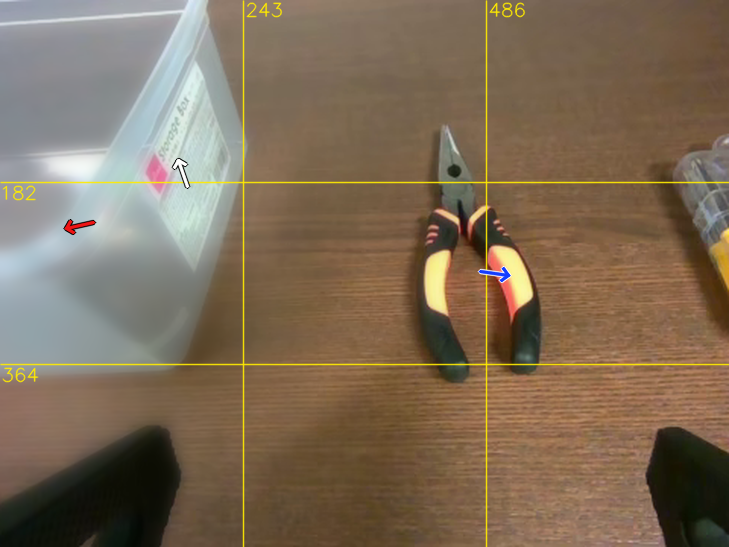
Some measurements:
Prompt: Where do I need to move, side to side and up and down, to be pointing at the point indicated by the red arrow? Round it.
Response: 11 cm left and 2 cm up in the gripper's frame.

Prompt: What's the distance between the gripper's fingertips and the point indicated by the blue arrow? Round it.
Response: Distance is 14 cm.

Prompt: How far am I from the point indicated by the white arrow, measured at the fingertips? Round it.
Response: Approximately 18 cm.

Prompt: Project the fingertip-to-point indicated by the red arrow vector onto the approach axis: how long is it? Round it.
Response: Still 8 cm.

